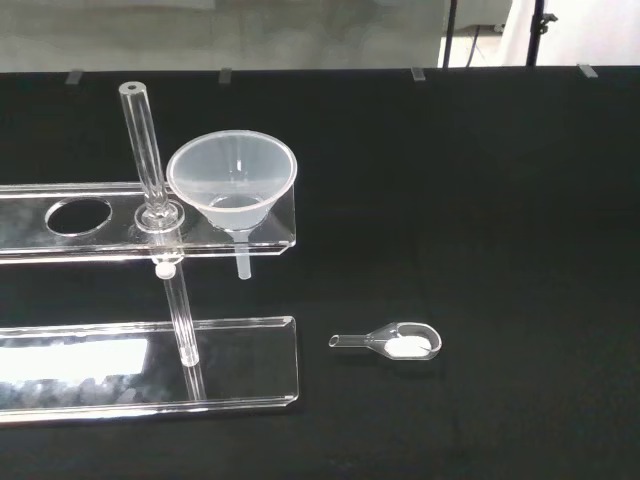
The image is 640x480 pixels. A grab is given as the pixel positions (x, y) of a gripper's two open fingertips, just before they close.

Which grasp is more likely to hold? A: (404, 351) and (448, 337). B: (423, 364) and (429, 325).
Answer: B

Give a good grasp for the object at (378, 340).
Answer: [[373, 325], [449, 359]]

